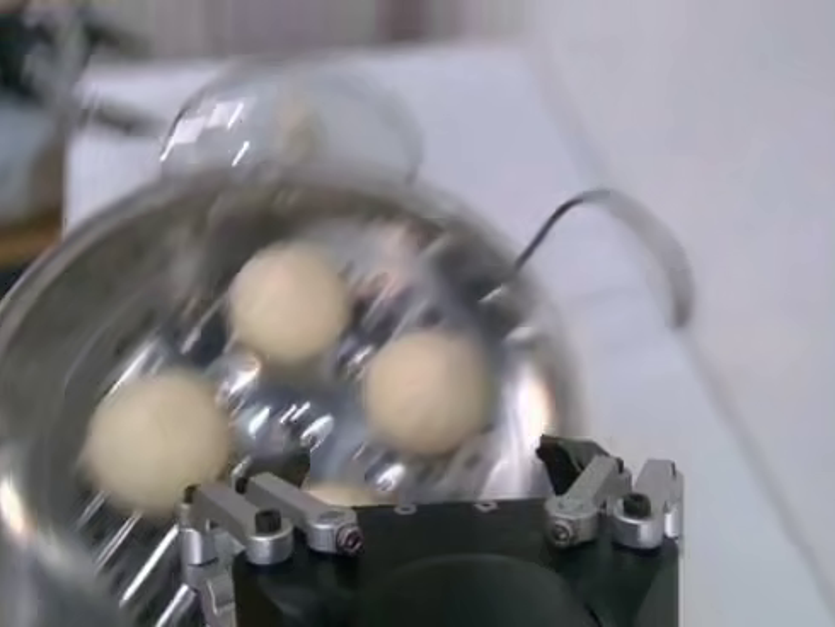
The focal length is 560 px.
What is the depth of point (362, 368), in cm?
34.5
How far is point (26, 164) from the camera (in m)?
1.40
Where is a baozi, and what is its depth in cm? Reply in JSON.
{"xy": [426, 391], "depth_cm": 30.3}
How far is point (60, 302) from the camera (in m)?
0.31
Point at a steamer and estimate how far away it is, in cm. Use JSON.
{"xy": [19, 341], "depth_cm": 29.0}
